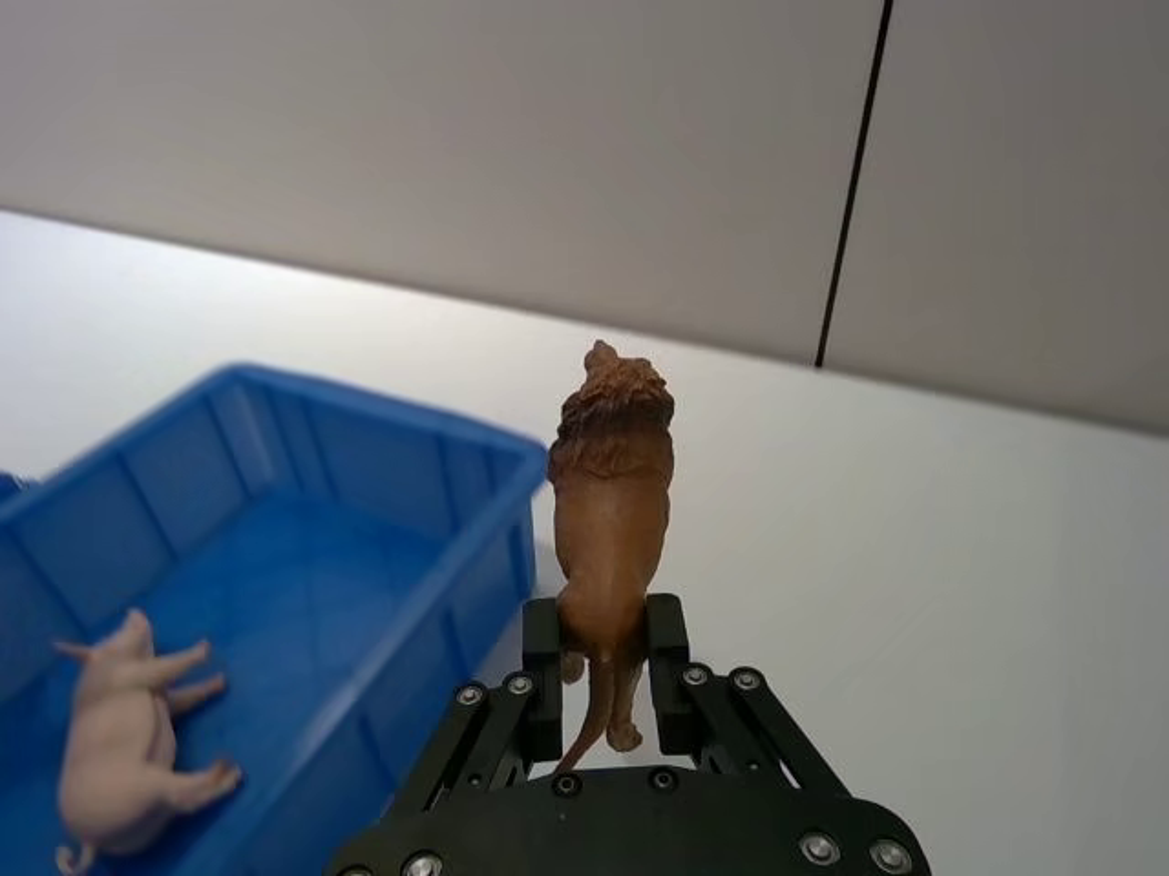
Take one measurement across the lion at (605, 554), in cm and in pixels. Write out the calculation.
Real size ≈ 2.4 cm
Edge pixels: (556, 554), (660, 554)
Size in the image = 660 - 556 = 104 px
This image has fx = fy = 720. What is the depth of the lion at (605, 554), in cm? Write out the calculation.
Distance = focal length * real size / size in the image = 720 * 2.4 / 104 = 16.6 cm
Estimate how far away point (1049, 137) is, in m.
0.341
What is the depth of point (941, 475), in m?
0.376
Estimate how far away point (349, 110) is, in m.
0.496
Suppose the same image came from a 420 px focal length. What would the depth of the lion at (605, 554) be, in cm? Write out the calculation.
Distance = focal length * real size / size in the image = 420 * 2.4 / 104 = 9.7 cm
